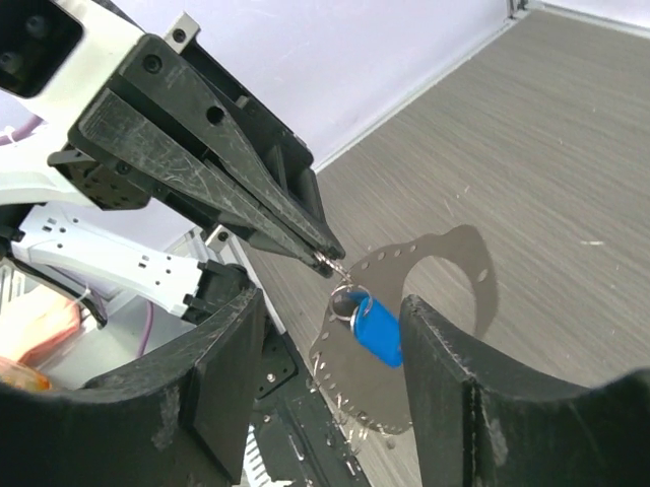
[request] In this picture, how far from the camera is point [211, 339] (mm)? Number only.
[reply] 100
[request] What is the distance between the camera and point [271, 191] (mm)? Number only.
[reply] 185
[request] Point [206, 368] — depth (mm)? Number only.
[reply] 85
[request] Does point [108, 140] appear deeper in the image than point [269, 56]?
[reply] no
[request] Please compute the straight-line distance between point [271, 191] and point [211, 339]. I need it in mm. Number only.
[reply] 96
[request] Assess if point [100, 215] is at a larger distance from the camera than point [459, 201].
[reply] yes
